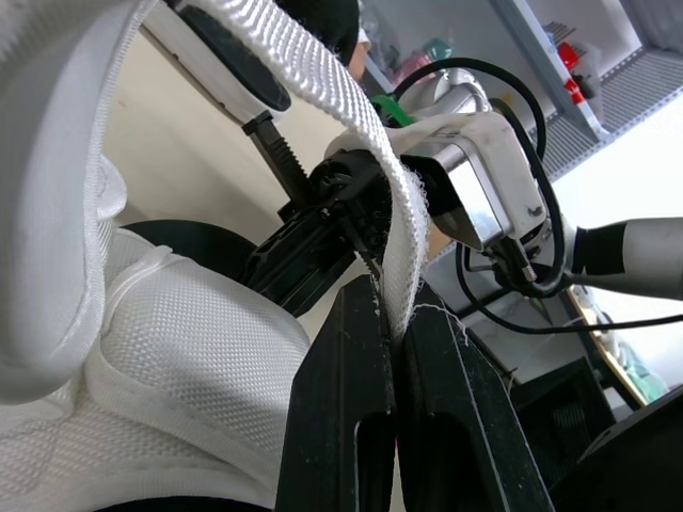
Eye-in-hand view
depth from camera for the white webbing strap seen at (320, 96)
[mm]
60mm
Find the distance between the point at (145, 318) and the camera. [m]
0.100m
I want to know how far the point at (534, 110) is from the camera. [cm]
23.8cm
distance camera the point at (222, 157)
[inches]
11.1in
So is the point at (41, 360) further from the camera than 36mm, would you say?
yes
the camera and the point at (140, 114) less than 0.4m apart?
yes
